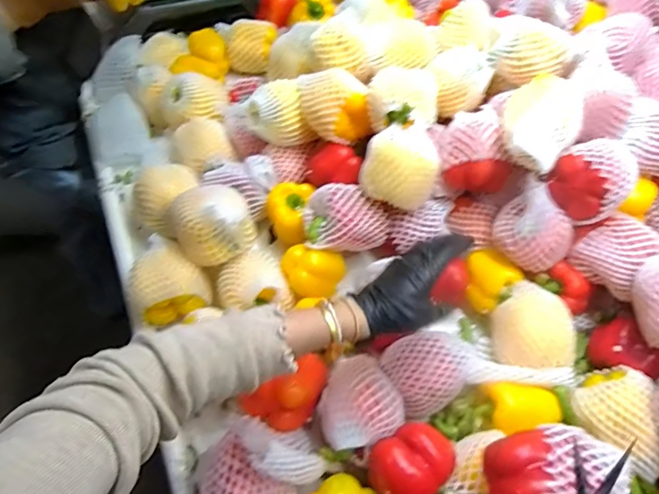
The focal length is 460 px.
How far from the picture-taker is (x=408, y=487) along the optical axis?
0.431 meters

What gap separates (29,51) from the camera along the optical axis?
73.5cm

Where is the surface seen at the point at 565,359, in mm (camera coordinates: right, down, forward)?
(285, 136, 533)

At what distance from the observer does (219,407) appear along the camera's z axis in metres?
0.590

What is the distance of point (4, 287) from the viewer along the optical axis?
5.040ft

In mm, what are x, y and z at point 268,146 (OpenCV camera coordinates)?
(-94, -159, 732)

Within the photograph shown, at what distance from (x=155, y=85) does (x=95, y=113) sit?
13.4 cm

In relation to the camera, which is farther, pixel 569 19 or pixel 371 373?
pixel 569 19

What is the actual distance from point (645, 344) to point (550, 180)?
0.232 metres

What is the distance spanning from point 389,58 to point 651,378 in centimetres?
55.5

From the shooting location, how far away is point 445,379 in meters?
0.519

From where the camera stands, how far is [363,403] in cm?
48.8

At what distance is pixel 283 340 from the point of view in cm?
40.6

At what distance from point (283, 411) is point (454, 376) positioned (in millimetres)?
199

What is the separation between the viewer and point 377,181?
0.593 m

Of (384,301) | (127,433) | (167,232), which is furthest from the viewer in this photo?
(167,232)

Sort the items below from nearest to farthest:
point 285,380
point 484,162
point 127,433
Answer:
point 127,433, point 285,380, point 484,162

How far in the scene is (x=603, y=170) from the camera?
51.4cm

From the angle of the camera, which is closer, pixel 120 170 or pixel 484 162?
pixel 484 162

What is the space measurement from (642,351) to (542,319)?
0.446 feet

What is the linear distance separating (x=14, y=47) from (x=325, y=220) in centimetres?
53.0

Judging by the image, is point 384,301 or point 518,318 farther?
point 518,318

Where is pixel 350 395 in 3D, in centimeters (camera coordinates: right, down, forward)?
(2.4, 16.1, 49.6)
